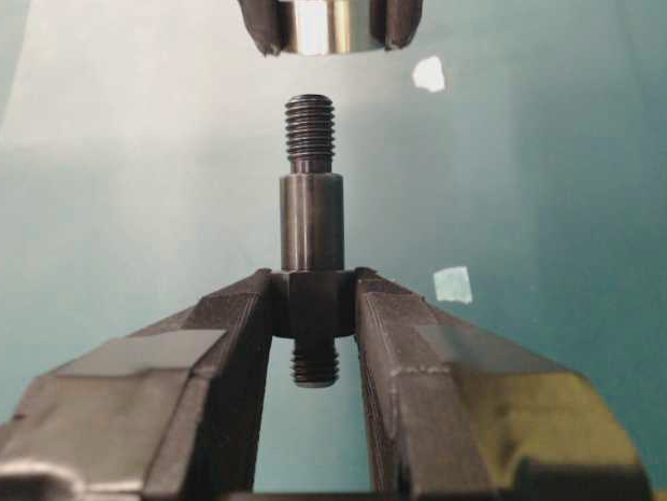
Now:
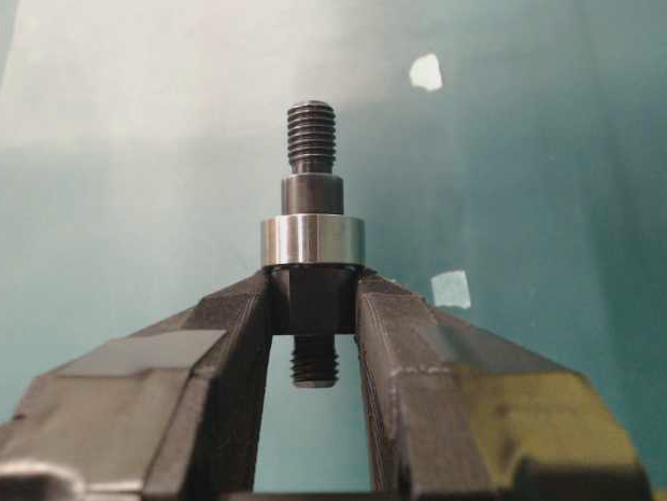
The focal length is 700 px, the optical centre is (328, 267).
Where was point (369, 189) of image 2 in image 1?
[372, 188]
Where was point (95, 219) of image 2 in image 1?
[102, 218]
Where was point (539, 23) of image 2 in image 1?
[541, 24]
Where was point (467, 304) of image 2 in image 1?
[468, 299]
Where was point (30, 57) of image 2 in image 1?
[40, 59]
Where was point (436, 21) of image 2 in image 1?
[439, 22]
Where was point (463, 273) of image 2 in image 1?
[464, 269]
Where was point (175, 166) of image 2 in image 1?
[182, 166]
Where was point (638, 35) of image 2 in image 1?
[639, 36]
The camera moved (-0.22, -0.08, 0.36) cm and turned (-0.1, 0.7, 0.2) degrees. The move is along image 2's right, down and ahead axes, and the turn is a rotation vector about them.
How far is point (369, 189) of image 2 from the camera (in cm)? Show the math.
Same point in image 1: (372, 188)
Lens distortion: small
Without the rotation = (372, 188) rotated by (0.1, -0.7, -0.2) degrees = (363, 187)
Shift in x = 363 - 369 = -6 px, too small to triangulate
Depth by eye: about 24.8 cm
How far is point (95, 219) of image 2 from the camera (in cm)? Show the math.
Same point in image 1: (102, 218)
Lens distortion: small
Without the rotation = (102, 218) rotated by (0.1, -0.7, -0.2) degrees = (92, 217)
Shift in x = 92 - 95 = -3 px, too small to triangulate
Depth by eye: about 25.9 cm
